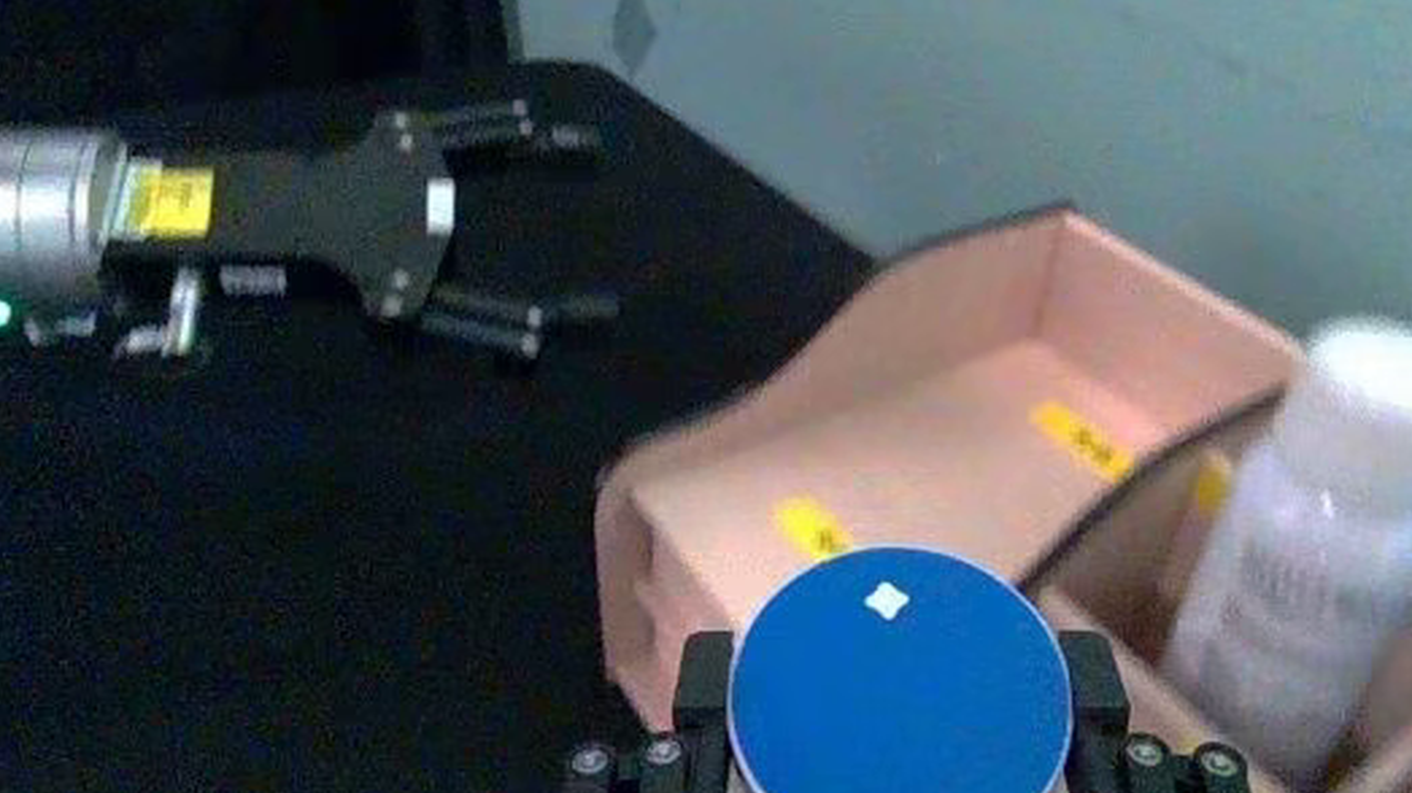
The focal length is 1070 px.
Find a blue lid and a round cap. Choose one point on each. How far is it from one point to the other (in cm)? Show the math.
Blue lid: at (897, 702), depth: about 14.4 cm
Round cap: at (1383, 411), depth: about 20.2 cm
Gap across the image: about 10.2 cm
Depth gap = 20.2 - 14.4 = 5.8 cm
Straight-line distance = sqrt(gap across the image^2 + depth gap^2) = sqrt(10.2^2 + 5.8^2) = 11.7 cm
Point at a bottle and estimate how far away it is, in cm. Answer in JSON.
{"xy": [1324, 540], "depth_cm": 21.7}
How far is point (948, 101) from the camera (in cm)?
54.9
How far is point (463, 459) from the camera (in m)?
0.446
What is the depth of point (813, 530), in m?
0.311
